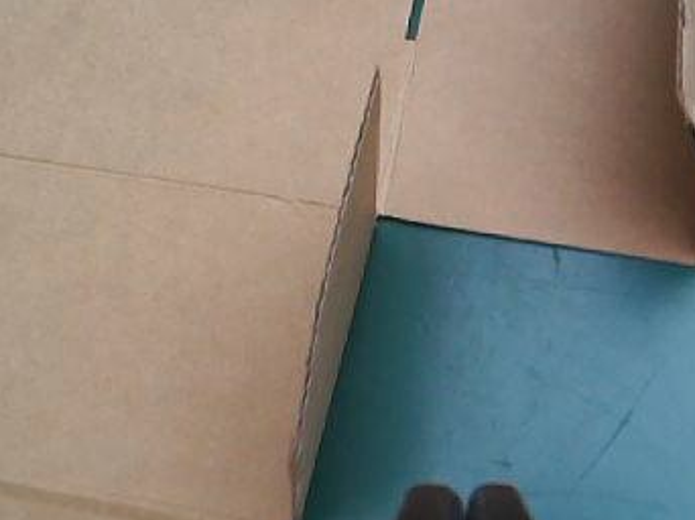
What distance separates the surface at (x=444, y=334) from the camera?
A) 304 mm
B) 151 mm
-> A
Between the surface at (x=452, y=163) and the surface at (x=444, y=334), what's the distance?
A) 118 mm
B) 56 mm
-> B
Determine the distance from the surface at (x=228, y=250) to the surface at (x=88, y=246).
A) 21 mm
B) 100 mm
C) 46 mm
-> C
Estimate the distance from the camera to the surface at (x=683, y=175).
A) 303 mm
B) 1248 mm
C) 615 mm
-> A
